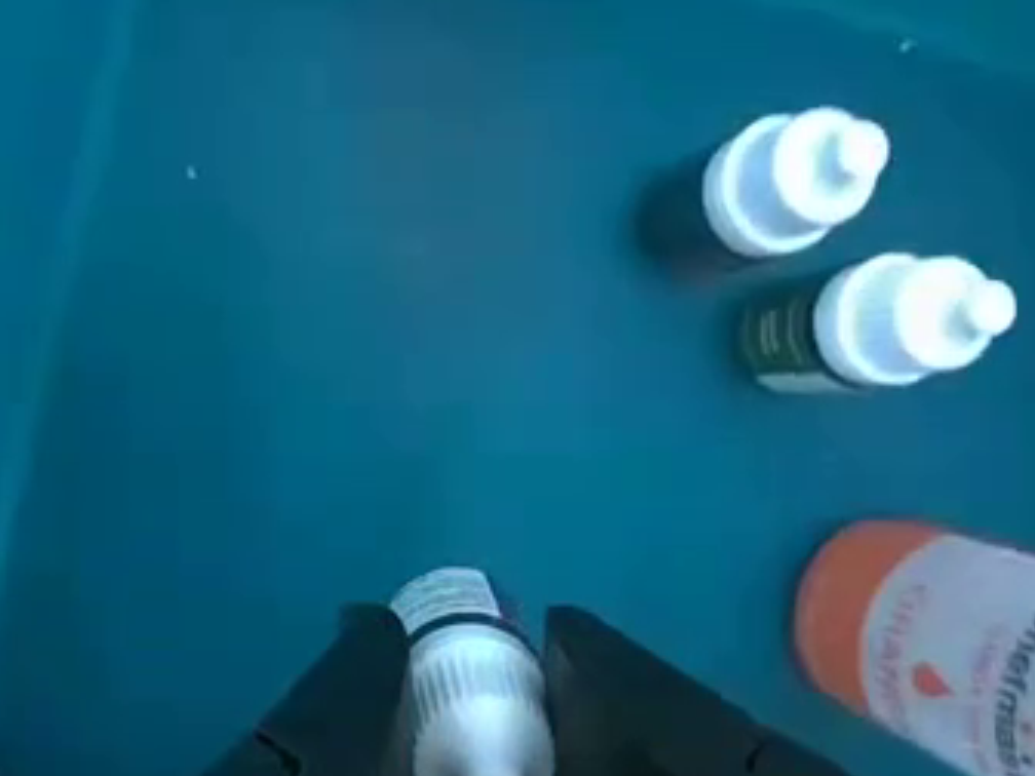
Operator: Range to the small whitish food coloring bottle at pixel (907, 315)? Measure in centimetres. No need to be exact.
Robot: ~13 cm
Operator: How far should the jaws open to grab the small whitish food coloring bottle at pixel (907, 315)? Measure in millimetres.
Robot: ~18 mm
